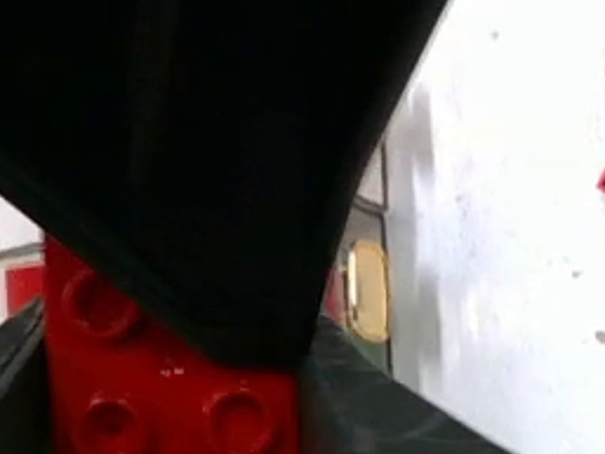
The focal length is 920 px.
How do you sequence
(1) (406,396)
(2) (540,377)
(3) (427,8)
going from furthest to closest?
(2) (540,377)
(1) (406,396)
(3) (427,8)

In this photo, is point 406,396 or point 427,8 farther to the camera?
point 406,396

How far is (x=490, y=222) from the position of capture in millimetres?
370

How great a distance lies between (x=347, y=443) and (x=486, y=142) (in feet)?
0.993

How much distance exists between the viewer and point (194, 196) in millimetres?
92

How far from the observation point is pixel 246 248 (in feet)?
0.324

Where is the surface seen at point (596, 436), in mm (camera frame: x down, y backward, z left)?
(72, -329, -101)

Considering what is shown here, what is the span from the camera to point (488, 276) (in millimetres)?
366

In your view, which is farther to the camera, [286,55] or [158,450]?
[158,450]

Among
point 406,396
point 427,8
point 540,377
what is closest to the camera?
point 427,8

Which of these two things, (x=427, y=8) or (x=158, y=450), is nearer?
(x=427, y=8)

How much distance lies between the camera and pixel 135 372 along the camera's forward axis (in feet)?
0.368

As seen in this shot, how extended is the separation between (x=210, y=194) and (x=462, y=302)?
28.9 cm

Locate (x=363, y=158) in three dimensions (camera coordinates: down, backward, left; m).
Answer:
(-0.007, -0.094, -0.006)

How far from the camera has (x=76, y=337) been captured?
0.111 meters

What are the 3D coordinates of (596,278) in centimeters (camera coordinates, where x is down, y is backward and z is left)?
(1.8, -34.0, -10.4)

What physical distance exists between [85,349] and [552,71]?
0.292 metres

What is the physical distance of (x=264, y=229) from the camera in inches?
3.84

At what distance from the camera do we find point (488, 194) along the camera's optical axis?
37.3 centimetres

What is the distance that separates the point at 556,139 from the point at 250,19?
0.976ft

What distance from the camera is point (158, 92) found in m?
0.083

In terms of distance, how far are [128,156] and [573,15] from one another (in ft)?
1.023

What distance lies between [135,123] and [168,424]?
44 mm
